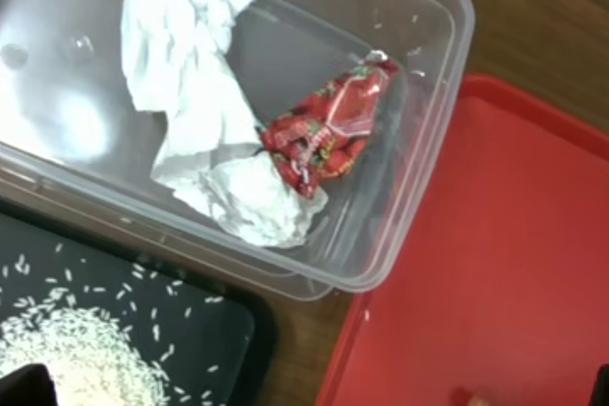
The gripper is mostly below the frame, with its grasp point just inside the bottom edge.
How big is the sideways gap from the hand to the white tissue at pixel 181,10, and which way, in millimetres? 91mm left
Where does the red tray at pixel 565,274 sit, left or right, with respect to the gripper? right
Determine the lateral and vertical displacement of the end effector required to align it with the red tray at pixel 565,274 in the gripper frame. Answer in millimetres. 185mm right / 167mm down
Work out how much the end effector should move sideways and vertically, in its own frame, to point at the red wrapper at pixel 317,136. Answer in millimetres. 7mm left / 50mm down
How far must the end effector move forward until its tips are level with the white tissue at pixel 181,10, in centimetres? about 29cm
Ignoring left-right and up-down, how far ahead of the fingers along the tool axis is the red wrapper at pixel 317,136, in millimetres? about 272mm
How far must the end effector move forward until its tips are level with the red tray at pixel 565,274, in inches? about 11in
